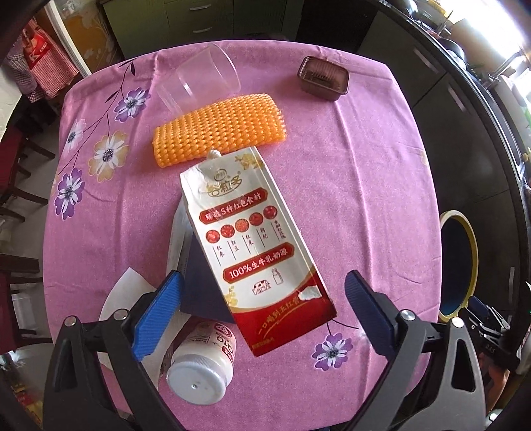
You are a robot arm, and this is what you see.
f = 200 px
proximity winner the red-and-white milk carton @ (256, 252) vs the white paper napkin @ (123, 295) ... The red-and-white milk carton
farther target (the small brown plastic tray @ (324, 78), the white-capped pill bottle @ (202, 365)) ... The small brown plastic tray
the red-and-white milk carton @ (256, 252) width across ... 5.1 cm
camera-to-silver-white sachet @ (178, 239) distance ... 16.7 cm
